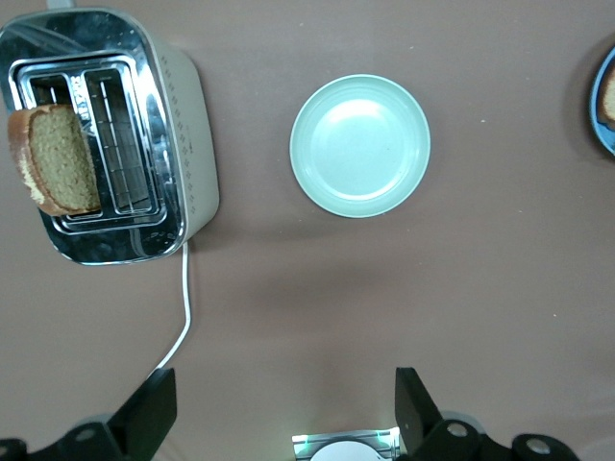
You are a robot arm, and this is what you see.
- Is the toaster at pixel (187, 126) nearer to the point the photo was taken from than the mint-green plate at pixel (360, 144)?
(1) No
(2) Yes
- (2)
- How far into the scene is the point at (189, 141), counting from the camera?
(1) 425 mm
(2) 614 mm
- (1)
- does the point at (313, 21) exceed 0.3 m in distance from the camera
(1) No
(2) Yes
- (2)
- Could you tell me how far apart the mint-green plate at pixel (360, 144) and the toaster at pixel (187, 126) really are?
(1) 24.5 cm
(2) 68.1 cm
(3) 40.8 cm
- (1)
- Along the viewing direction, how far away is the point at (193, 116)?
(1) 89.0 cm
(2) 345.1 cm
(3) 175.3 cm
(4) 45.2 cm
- (4)
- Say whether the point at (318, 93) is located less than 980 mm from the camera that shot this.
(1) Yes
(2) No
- (1)
